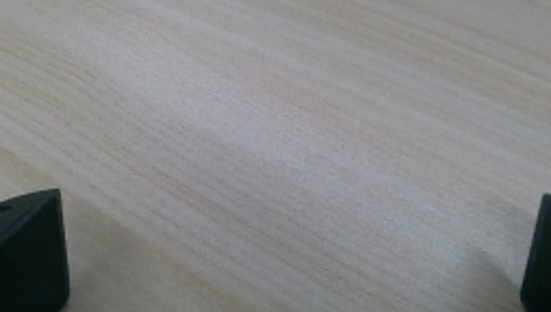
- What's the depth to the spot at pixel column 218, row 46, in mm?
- Roughly 128 millimetres
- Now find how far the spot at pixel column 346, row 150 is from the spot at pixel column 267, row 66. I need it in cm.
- Roughly 3.1 centimetres
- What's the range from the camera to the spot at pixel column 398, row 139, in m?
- Roughly 0.118 metres
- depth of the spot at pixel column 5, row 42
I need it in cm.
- Roughly 12.6 centimetres
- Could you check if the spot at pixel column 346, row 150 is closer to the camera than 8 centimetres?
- No
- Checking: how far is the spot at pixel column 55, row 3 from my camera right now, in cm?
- Roughly 13.3 centimetres
